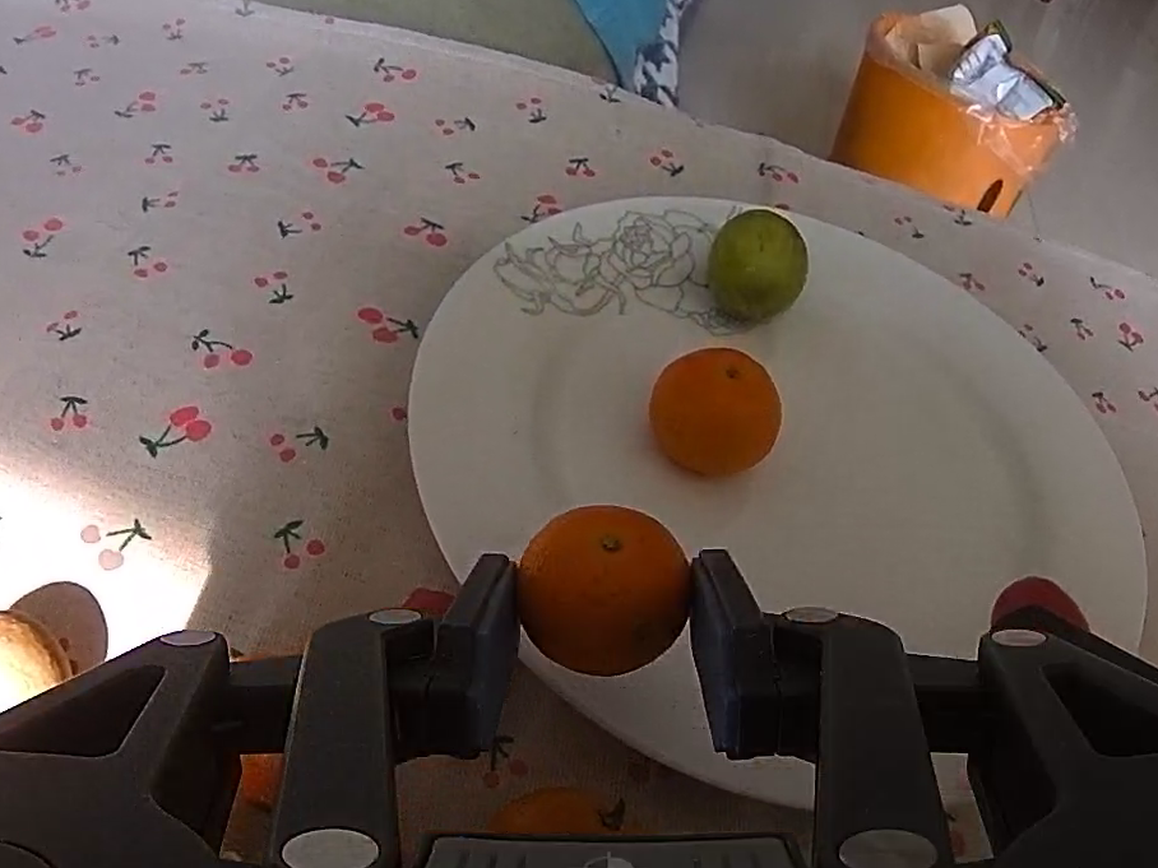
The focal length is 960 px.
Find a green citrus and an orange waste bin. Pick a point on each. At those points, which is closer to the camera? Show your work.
Green citrus: at (759, 265), depth ≈ 26.9 cm
Orange waste bin: at (963, 129), depth ≈ 70.1 cm
Comparison: 26.9 < 70.1
Answer: green citrus
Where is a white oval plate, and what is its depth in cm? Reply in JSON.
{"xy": [931, 486], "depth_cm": 25.0}
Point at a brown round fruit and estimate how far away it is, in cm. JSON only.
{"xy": [7, 645], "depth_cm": 14.3}
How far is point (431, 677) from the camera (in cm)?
10.2
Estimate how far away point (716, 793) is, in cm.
17.8
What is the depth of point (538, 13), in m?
0.346
